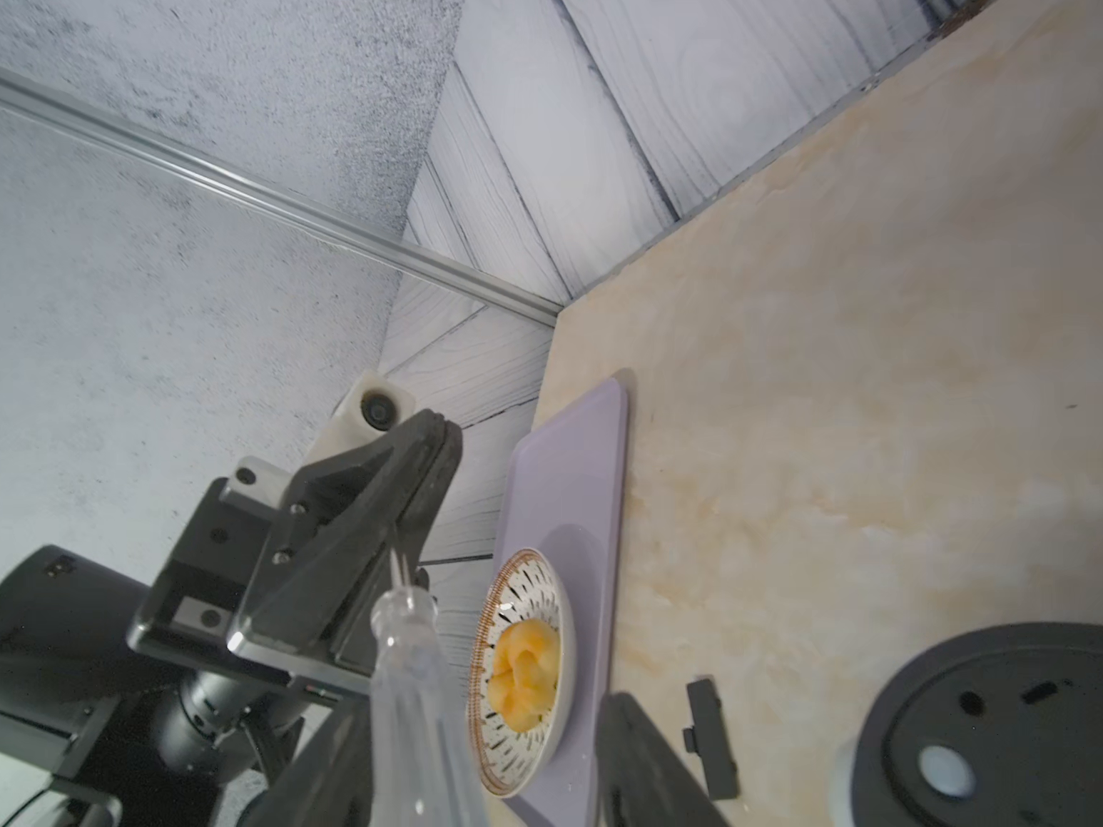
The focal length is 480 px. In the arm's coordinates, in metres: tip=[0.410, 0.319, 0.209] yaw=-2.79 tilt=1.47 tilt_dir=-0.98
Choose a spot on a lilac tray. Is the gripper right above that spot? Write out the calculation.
Lilac tray: at (561, 507)
Spot straight below the gripper: (1041, 806)
Gap right in the image ≈ -0.231 m
Gap up in the image ≈ 0.276 m
Image right, in the arm's axes = (cos(yaw), sin(yaw)) = (cos(-2.79), sin(-2.79)) = (-0.939, -0.344)
Image up, in the arm's axes = (-sin(yaw), cos(yaw)) = (0.344, -0.939)
Move = gap right × image right + gap up × image up = -0.231 × (-0.939, -0.344) + 0.276 × (0.344, -0.939) = (0.312, -0.180) m
New position = tip + move = (0.410, 0.319) + (0.312, -0.180) = (0.722, 0.139) m
Length of the move = √(0.312² + (-0.180)²) = 0.360 m
Lined up (within 0.02 m)? 0.360 ≥ 0.02, so no
